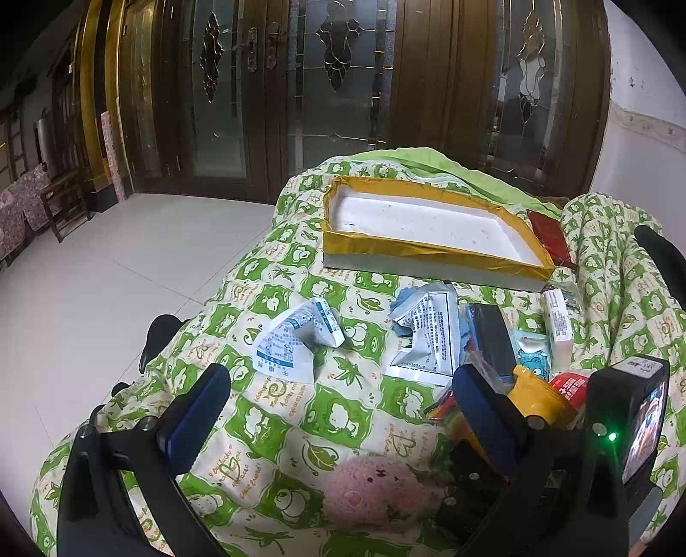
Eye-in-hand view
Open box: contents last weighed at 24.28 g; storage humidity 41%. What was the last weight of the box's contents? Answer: 24.28 g
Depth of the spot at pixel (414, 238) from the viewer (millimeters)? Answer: 343 mm
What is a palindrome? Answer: A palindrome is a word or phrase that reads the same forwards and backwards, such as "level".
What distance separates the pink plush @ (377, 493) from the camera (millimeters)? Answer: 107 mm
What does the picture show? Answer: A black gripper is over a green and white patterned cloth holding an open box, packets, a fuzzy pink item and other small things, with glass-paneled doors behind.
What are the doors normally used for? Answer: They let people pass into or out of a room and can be shut to close it off.
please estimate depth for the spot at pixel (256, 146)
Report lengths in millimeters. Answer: 1269 mm
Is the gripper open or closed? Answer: It's open.
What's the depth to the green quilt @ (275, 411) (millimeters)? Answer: 164 mm
